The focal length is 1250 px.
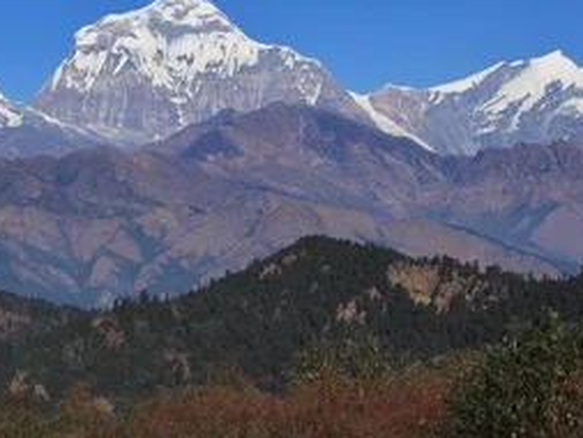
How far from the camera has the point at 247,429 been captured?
112ft

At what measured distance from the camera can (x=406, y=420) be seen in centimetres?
3256

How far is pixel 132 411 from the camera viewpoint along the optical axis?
43372 mm

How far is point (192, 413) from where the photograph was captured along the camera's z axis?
3547cm

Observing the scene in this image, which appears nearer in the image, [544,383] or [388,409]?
[544,383]

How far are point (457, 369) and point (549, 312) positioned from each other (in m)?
8.68

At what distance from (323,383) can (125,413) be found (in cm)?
923

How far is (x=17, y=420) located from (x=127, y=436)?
14.0 ft

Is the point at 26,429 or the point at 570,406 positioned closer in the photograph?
the point at 570,406

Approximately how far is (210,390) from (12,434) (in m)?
6.29

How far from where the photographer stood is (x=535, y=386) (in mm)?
26934

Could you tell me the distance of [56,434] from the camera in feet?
129

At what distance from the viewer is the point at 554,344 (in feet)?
90.0

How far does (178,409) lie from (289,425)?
4.41m

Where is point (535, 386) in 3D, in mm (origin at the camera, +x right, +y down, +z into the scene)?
(5092, 3514, 26934)

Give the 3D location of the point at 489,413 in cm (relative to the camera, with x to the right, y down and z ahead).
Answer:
(433, 429, 2810)

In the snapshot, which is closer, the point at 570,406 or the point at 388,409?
the point at 570,406

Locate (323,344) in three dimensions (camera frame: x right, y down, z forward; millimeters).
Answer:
(1593, 6330, 63510)

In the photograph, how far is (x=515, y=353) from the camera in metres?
28.3

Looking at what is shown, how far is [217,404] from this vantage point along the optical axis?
3571 centimetres

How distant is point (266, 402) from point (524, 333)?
952 centimetres
